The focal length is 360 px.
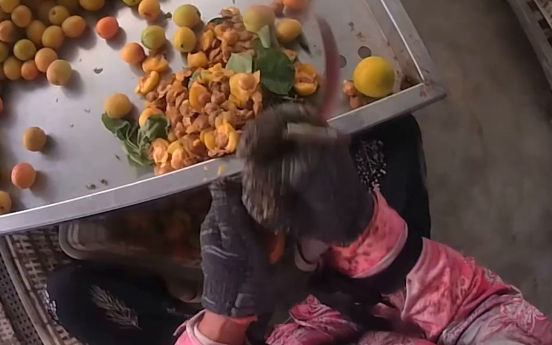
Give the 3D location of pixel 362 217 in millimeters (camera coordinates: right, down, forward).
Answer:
(69, 37, 279)

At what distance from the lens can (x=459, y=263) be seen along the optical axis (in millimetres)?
309

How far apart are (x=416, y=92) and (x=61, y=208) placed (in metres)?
0.46

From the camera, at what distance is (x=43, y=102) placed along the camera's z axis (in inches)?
18.86

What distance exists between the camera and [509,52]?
79.6 centimetres

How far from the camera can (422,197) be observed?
465mm

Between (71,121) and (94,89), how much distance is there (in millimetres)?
61

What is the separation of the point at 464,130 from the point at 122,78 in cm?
80.3

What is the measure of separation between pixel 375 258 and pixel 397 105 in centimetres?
20.0

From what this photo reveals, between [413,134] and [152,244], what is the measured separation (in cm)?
55.1

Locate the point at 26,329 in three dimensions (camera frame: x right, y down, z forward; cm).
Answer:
(-64.0, 49.1, 76.5)

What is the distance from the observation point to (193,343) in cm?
29.0

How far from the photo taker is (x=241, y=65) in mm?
433

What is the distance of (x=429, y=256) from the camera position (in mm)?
303

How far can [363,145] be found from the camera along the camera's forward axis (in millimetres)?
460

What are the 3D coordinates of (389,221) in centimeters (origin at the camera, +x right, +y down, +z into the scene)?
(9.6, 4.4, 29.2)

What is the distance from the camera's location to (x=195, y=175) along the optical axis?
15.90 inches
